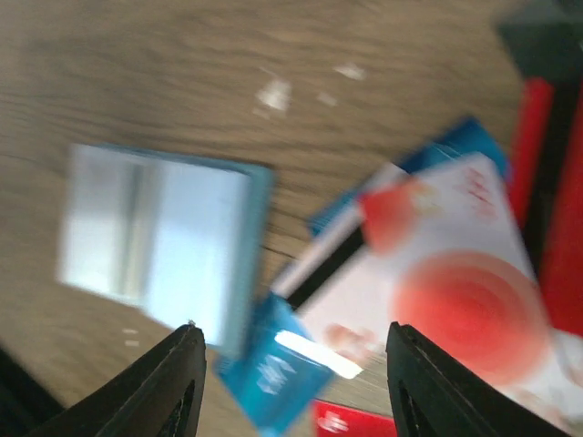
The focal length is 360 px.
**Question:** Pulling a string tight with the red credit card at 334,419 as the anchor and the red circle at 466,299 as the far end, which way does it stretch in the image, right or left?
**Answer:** right

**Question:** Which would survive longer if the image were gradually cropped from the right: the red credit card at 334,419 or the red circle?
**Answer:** the red credit card

